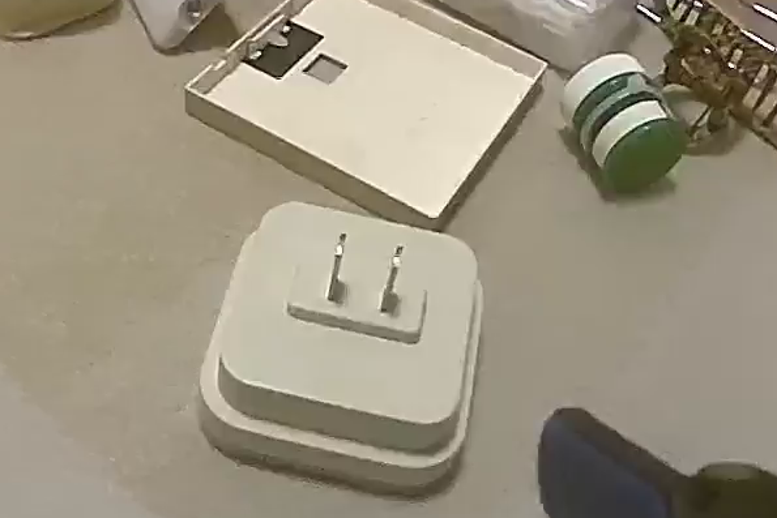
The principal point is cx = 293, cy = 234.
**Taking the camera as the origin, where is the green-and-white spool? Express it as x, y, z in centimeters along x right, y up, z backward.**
(11.0, 1.9, -28.1)

